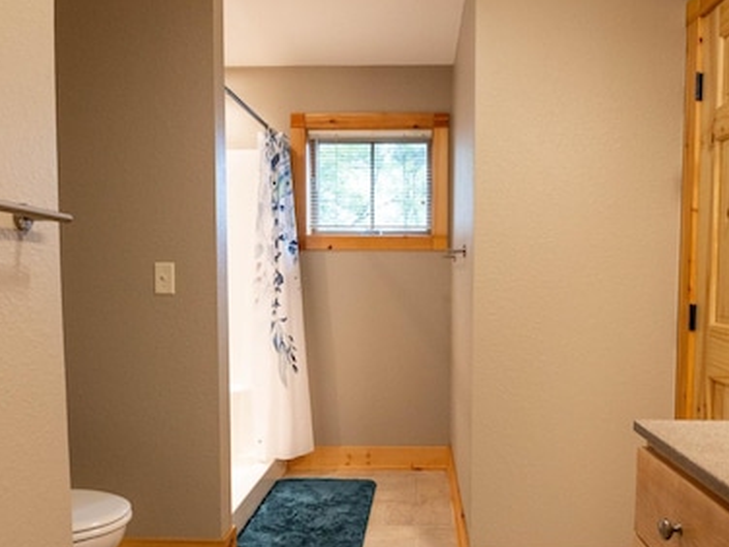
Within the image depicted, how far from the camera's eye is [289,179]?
3.24 metres

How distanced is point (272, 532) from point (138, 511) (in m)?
0.61

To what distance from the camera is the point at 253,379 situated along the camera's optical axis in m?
3.30

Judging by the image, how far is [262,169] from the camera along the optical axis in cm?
317

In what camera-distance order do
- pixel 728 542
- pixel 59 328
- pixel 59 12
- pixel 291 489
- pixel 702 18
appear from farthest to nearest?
pixel 291 489, pixel 59 12, pixel 702 18, pixel 59 328, pixel 728 542

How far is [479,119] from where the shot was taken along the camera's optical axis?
2047 mm

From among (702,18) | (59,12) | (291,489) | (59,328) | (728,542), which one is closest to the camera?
(728,542)

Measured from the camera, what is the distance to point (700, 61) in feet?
6.18

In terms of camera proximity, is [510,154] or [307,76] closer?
[510,154]

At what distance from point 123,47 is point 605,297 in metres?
2.01

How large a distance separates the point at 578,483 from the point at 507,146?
4.12ft

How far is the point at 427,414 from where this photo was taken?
3390 millimetres

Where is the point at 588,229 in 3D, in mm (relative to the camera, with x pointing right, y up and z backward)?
(804, 153, -2007)

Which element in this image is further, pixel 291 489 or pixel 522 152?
pixel 291 489

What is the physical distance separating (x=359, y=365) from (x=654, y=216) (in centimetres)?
195

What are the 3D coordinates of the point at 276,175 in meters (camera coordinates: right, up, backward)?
(-0.47, 0.52, -3.18)

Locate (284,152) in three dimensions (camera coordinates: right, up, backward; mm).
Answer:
(-433, 657, -3245)

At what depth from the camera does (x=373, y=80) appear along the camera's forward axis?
3.47m

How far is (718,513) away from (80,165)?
231 centimetres

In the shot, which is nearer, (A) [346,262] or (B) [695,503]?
(B) [695,503]

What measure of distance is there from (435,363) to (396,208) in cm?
97

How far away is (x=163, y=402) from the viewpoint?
2236 millimetres

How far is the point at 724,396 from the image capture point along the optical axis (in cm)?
169
